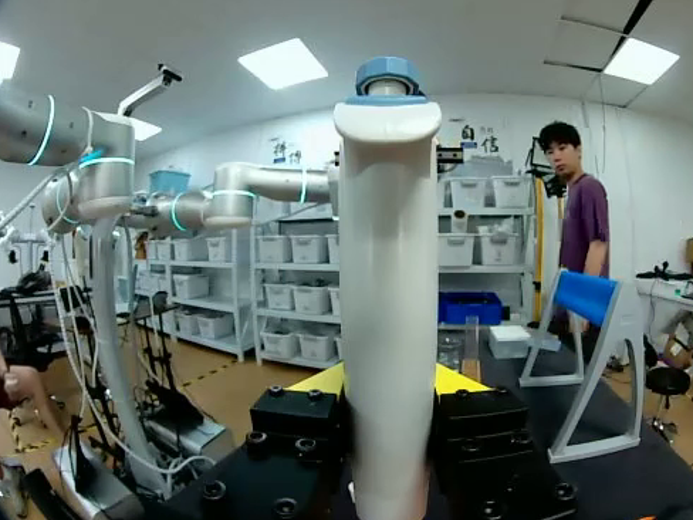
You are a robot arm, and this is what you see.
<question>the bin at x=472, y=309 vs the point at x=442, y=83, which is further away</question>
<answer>The point at x=442, y=83.</answer>
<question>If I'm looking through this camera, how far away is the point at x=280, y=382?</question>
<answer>Approx. 231.7 cm.</answer>
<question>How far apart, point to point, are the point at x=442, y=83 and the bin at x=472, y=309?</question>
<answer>Approx. 204.5 cm.</answer>
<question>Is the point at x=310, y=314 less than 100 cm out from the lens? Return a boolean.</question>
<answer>False</answer>
